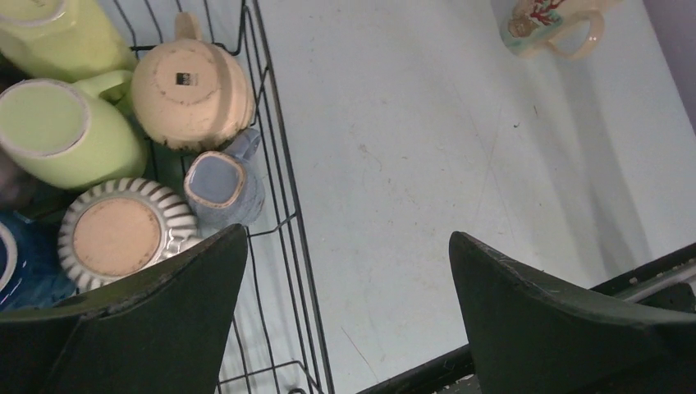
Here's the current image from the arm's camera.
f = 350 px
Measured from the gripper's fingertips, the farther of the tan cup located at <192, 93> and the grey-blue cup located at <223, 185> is the tan cup.
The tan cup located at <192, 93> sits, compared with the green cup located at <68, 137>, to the right in the photo.
